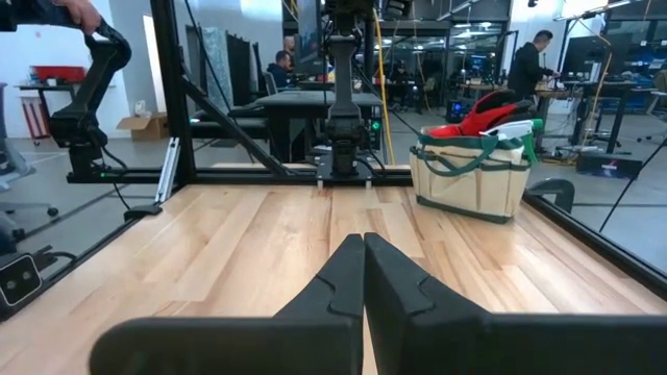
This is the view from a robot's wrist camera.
- Work out how far the spot at pixel [261, 178] is from the camera's viewpoint. Tell me briefly.
- The spot at pixel [261, 178] sits about 0.77 m away.
- From the camera's viewpoint, is the spot at pixel [123, 93] closer in than the spot at pixel [154, 176]? Reply YES or NO.
- NO
- Is the spot at pixel [276, 31] at less than 3 m from the camera? Reply YES or NO.
- NO
- What's the z-distance of the spot at pixel [489, 75] from the camera? Tell me briefly.
- 5.22 m from the camera.
- distance from the spot at pixel [489, 75] to the spot at pixel [276, 31]? Tell me briefly.
- That's roughly 3.44 m.
- the depth at the spot at pixel [328, 299]? Tell me briefly.
- Estimated at 0.06 m.
